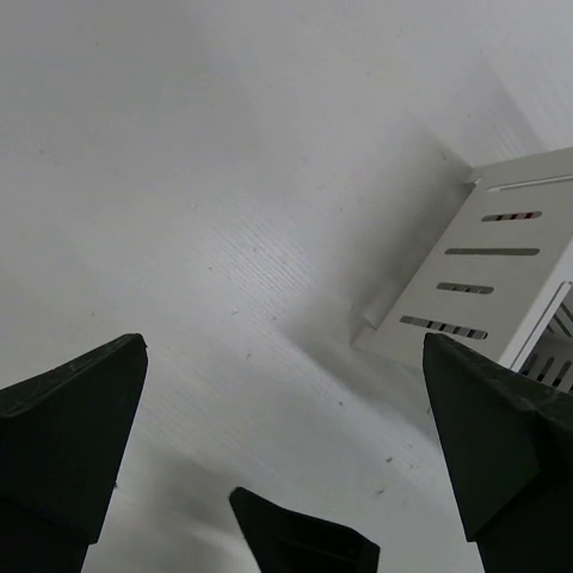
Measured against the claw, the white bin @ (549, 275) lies right.
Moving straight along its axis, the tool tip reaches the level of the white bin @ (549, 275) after 0.088 m.
